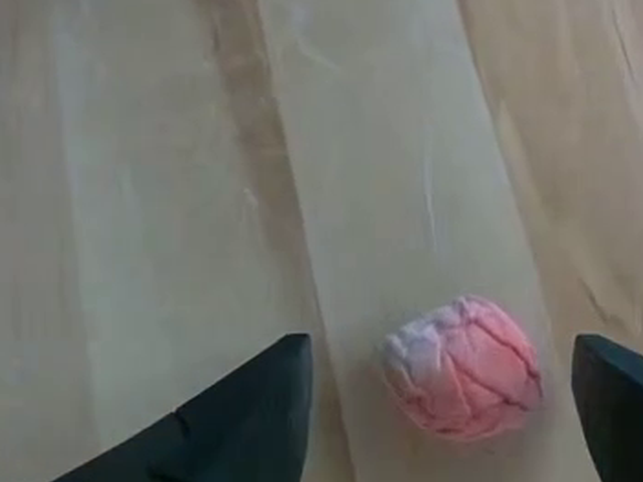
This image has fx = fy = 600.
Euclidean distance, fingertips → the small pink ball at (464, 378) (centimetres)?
0.8
